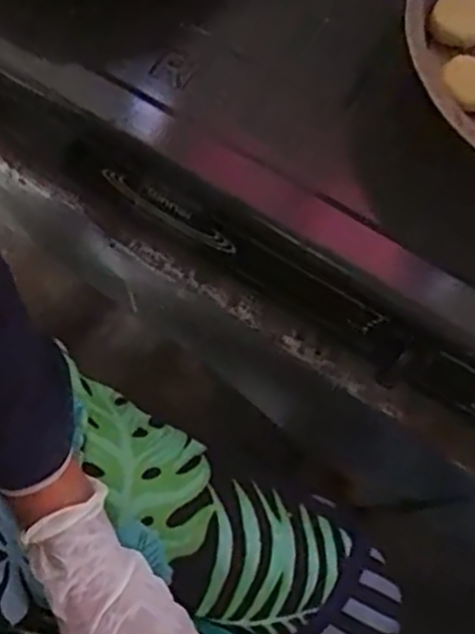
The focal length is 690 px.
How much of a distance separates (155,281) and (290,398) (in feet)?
0.54

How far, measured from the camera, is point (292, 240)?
496 millimetres

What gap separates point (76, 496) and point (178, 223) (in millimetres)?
240

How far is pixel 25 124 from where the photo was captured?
1.819 feet

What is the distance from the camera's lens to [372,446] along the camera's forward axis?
2.074ft

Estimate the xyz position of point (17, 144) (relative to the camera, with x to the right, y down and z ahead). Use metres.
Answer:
(-0.193, -0.151, 0.578)

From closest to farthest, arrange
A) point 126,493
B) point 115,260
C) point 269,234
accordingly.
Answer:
point 126,493 < point 269,234 < point 115,260

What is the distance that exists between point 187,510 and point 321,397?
203 millimetres

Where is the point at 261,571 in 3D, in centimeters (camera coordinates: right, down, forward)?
(1.4, 16.8, 45.9)

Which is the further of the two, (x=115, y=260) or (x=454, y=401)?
(x=115, y=260)

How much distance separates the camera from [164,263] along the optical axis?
0.59m

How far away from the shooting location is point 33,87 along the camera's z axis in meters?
0.52

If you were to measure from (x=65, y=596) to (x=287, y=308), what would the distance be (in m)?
0.28

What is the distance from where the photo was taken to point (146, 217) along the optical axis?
56.1cm

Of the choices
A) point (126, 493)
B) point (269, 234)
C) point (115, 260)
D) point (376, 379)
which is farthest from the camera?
point (115, 260)

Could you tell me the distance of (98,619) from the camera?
0.38 meters

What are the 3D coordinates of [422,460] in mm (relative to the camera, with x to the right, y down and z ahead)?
(151, 120, 604)

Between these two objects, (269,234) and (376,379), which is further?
(376,379)

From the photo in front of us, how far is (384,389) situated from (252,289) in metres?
0.13

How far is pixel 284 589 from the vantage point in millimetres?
456

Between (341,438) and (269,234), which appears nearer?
(269,234)

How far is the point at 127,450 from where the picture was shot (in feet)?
1.46

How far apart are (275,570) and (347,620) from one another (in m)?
0.06
